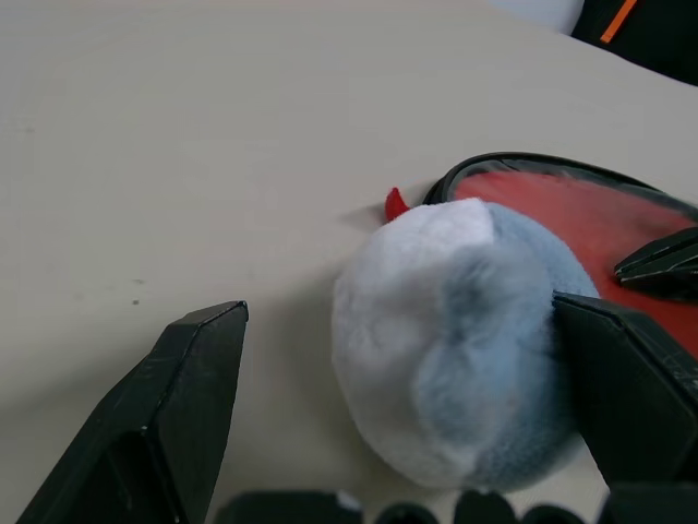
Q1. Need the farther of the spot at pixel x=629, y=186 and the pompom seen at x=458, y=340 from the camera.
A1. The spot at pixel x=629, y=186.

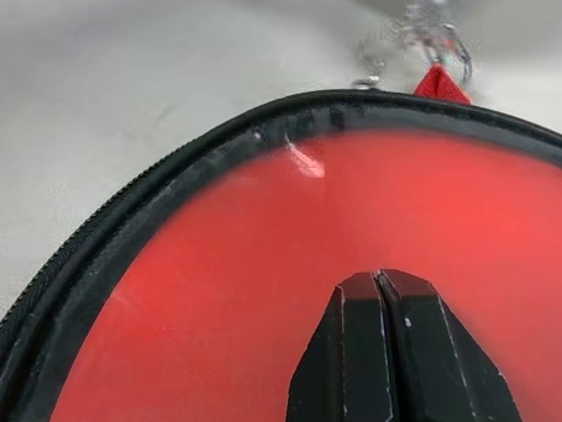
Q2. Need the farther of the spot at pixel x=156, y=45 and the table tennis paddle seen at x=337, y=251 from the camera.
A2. The spot at pixel x=156, y=45.

